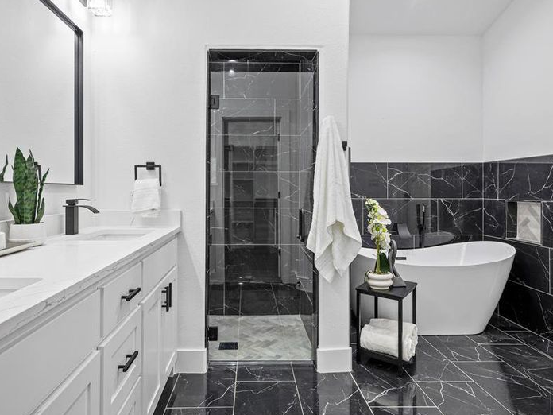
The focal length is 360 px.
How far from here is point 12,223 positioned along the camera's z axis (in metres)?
1.49

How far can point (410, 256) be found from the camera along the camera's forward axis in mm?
3537

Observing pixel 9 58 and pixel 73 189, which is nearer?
pixel 9 58

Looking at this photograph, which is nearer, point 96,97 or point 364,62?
point 96,97

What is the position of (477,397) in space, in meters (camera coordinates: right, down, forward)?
(1.09, 1.04, 2.05)

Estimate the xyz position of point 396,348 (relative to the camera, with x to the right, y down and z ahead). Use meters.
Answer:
(0.74, 0.88, 2.30)

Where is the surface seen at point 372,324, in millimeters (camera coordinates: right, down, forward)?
(635, 786, 2467)

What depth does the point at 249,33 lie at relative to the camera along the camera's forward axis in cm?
227

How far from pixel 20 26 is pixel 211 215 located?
2.05 metres

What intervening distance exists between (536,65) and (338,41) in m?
1.84

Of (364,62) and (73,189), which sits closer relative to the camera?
(73,189)

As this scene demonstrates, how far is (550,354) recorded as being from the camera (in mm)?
2630

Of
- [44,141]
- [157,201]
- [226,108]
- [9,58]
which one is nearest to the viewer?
[9,58]

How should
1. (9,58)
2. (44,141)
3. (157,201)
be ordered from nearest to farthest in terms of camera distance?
(9,58), (44,141), (157,201)

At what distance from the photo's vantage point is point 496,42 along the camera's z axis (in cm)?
352

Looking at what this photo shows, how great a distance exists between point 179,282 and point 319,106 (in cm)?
143

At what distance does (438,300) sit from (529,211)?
114cm

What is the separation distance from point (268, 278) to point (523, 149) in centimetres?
247

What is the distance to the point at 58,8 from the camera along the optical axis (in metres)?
1.85

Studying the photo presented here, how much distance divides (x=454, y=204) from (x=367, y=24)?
1948 millimetres

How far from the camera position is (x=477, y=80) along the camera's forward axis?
3735 mm

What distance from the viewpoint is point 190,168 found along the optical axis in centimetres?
226

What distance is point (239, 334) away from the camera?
2.89m
